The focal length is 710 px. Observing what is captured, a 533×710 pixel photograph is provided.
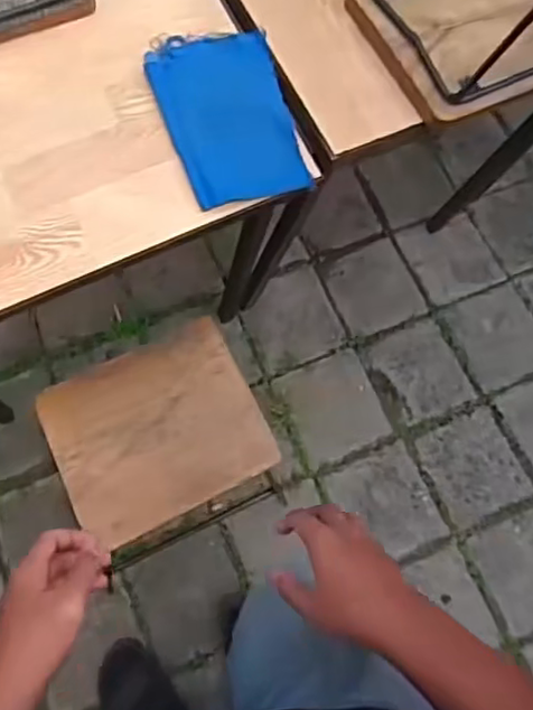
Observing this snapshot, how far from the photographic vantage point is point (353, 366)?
1631mm

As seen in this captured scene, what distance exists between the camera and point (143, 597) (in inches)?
56.55

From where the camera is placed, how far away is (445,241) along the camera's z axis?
5.960 ft

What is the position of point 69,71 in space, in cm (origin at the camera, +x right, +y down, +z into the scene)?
(-25.1, -36.3, 84.6)

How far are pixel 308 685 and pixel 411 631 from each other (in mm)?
164

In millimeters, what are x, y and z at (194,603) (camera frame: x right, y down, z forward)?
(-146, 473, 1451)

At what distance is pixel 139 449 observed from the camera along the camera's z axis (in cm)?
102.5

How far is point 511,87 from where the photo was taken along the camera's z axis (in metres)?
0.945

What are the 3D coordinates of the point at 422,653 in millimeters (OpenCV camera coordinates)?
(111, 213, 573)

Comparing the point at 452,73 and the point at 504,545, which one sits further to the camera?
the point at 504,545

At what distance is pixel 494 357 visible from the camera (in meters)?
1.734

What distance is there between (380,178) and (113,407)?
1086 millimetres

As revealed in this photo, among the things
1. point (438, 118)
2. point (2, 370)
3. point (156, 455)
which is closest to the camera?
point (438, 118)

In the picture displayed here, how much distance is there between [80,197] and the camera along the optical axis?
827mm

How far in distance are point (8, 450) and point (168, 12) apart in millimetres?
983

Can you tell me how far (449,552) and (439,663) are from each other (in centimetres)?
106.3

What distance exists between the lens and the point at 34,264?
801mm

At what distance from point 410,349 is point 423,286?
0.182m

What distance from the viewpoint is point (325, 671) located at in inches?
27.55

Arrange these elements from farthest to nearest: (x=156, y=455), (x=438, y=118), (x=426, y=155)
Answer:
(x=426, y=155)
(x=156, y=455)
(x=438, y=118)

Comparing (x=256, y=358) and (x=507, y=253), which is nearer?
(x=256, y=358)

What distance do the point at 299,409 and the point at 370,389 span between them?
167mm

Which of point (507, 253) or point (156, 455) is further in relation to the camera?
point (507, 253)
